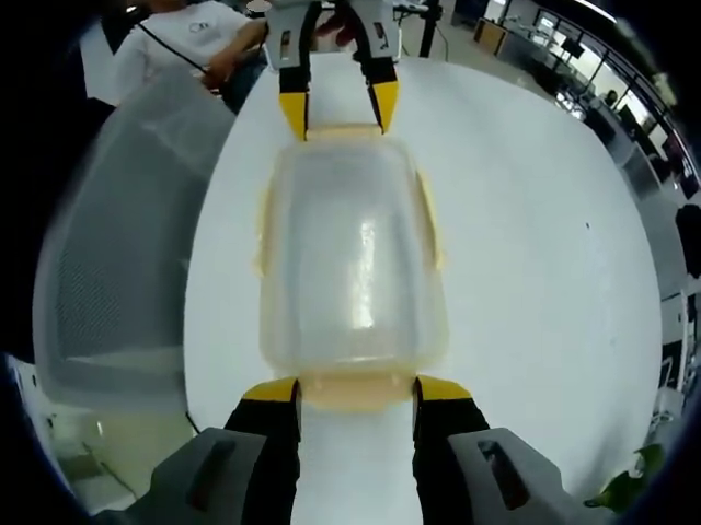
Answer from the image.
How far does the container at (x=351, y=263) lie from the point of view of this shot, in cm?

Approximately 20.1 centimeters.

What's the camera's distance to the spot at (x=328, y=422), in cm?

It's roughly 17.2 centimeters from the lens.

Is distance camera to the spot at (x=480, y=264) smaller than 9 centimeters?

no

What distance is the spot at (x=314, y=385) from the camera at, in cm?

I'd say 11.0 centimeters.

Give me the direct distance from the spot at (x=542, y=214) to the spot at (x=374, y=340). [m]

roughly 0.290 meters

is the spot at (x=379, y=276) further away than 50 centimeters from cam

no

